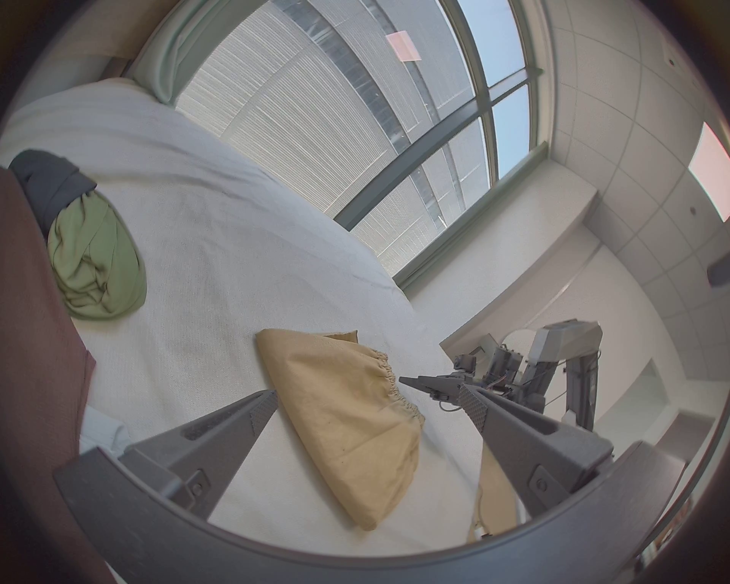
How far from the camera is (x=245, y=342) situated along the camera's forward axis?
0.684 feet

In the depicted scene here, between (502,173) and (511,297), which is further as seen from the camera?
(511,297)

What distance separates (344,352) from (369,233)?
1.494 meters

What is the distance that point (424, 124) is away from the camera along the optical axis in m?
1.161

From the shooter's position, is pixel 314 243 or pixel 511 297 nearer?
pixel 314 243

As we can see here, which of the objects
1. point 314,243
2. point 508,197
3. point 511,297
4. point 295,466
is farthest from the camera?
point 511,297

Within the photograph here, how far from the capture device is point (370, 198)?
1358 mm

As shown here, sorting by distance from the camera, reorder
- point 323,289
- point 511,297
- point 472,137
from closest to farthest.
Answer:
1. point 323,289
2. point 472,137
3. point 511,297

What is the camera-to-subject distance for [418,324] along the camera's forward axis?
1038 millimetres

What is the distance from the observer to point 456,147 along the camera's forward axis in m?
1.358

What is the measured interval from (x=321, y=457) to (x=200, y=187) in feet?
1.677

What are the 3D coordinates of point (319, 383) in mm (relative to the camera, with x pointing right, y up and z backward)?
(-56, -111, -226)

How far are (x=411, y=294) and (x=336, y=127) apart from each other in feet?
5.644

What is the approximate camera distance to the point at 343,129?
3.203ft

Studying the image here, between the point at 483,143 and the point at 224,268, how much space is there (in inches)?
91.68

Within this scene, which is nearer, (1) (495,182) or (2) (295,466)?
(2) (295,466)

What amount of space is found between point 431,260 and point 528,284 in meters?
1.417

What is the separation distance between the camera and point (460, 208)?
6.543ft

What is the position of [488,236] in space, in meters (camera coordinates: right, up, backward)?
(1.319, 0.596, -1.851)

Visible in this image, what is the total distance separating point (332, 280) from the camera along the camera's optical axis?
55.0 cm

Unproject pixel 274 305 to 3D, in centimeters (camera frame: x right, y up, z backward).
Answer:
(-14.3, -2.1, -29.4)

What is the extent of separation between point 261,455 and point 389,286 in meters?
1.072

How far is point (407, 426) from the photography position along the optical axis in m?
0.254
